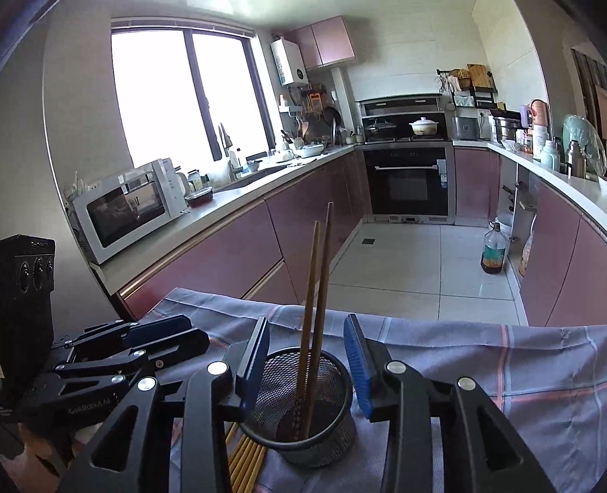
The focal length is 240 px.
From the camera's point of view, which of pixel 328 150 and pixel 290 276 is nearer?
pixel 290 276

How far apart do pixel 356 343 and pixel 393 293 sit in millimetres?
1443

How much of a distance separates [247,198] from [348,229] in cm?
124.8

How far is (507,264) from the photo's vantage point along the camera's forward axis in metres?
1.274

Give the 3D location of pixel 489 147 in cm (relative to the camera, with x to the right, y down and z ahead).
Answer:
(149.2, -84.1, 139.6)

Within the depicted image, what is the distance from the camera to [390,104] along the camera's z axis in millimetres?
2113

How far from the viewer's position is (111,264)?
23.01 inches

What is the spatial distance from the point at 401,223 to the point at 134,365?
7.911 ft

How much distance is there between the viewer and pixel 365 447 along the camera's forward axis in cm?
16.1

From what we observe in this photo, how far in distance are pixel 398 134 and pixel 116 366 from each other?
2.499m

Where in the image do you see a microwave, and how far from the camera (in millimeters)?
[127, 206], 669 millimeters

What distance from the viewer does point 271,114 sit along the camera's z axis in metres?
2.086

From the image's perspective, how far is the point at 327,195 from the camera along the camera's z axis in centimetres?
165.4

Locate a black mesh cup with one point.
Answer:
(300, 420)

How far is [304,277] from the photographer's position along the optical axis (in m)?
1.383

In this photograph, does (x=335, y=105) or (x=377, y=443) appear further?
(x=335, y=105)

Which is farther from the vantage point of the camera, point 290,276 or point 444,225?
point 444,225

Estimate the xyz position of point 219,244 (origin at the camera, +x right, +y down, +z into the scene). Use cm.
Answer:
(-30.0, -1.0, 83.4)

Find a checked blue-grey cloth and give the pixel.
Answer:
[501, 369]

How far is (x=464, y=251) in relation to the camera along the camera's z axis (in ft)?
5.182
